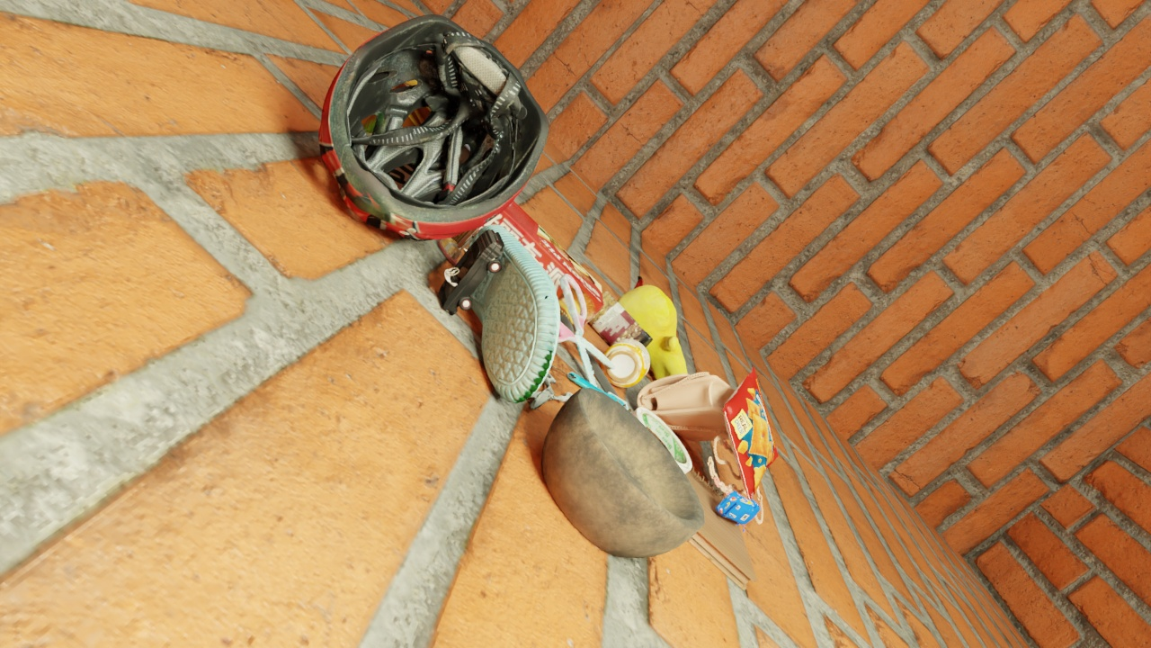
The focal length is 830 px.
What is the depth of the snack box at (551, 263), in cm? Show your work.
Endpoints: (504, 207), (597, 312)
True size ≈ 20.3 cm
Apparent size = √((597 - 504)² + (312 - 207)²) = 140 px
Distance = focal length × true size / apparent size = 830 × 20.3 / 140 = 120.3 cm
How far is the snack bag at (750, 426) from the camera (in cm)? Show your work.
Endpoints: (753, 369), (753, 498)
True size ≈ 16.4 cm
Apparent size = 498 - 369 = 129 px
Distance = focal length × true size / apparent size = 830 × 16.4 / 129 = 105.5 cm
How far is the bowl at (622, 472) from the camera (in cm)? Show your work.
Endpoints: (557, 412), (686, 541)
True size ≈ 16.3 cm
Apparent size = √((686 - 557)² + (541 - 412)²) = 182 px
Distance = focal length × true size / apparent size = 830 × 16.3 / 182 = 74.3 cm
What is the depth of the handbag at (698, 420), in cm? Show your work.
Endpoints: (657, 379), (762, 521)
True size ≈ 23.6 cm
Apparent size = √((762 - 657)² + (521 - 379)²) = 177 px
Distance = focal length × true size / apparent size = 830 × 23.6 / 177 = 110.7 cm
